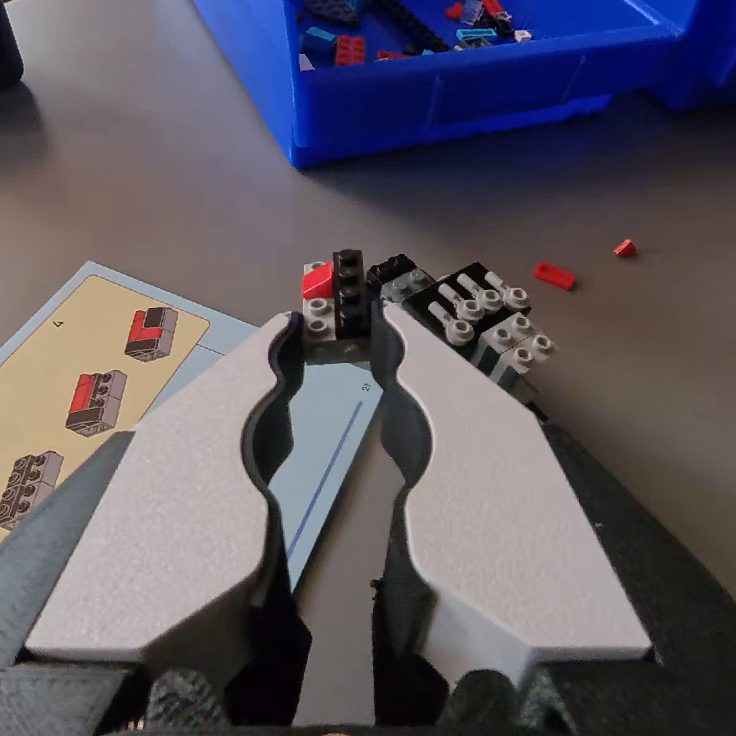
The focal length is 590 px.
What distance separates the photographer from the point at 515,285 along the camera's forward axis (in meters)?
0.253

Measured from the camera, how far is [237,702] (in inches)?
5.74

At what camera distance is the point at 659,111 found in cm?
35.6

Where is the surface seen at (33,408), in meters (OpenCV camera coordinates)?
(-0.110, 0.013, 0.184)

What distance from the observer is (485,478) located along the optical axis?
0.283ft

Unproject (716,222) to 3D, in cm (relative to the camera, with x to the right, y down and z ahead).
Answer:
(16.8, -7.1, 30.0)

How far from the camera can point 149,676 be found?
0.201 feet

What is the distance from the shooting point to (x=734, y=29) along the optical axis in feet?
0.948

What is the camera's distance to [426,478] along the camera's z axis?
85 mm

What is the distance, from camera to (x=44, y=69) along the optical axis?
29.5 centimetres

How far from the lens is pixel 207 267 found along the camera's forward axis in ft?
0.762
